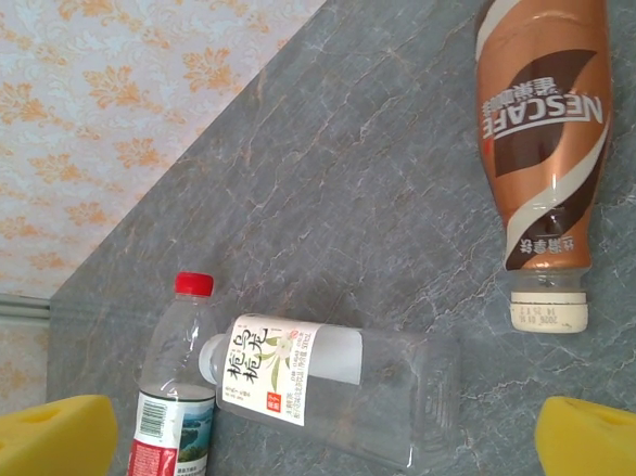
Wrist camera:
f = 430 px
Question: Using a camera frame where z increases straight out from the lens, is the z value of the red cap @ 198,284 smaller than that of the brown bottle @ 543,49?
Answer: no

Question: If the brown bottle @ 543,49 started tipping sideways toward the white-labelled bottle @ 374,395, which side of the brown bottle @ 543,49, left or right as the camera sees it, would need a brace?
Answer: left

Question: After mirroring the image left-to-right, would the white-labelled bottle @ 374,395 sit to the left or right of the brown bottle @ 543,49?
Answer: right

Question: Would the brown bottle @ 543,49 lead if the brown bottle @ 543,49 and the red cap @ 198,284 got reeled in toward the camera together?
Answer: yes

